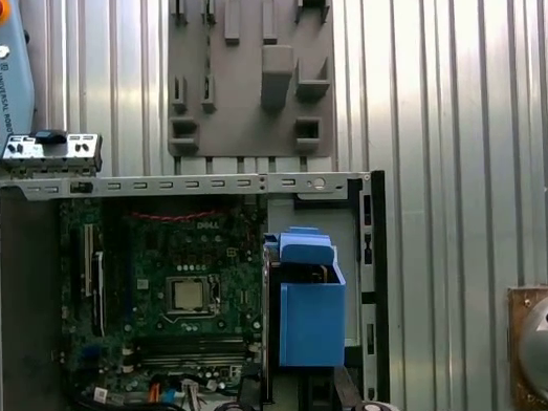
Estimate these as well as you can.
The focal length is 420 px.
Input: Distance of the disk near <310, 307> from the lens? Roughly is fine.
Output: 127 mm
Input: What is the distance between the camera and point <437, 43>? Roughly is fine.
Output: 540 mm
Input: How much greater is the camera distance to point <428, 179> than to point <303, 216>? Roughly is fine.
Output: 166 mm
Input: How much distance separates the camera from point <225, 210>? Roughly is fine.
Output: 504 mm
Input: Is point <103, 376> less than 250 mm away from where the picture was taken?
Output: No
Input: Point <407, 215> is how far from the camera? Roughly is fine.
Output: 531 mm
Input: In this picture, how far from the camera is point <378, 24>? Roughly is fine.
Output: 538 mm
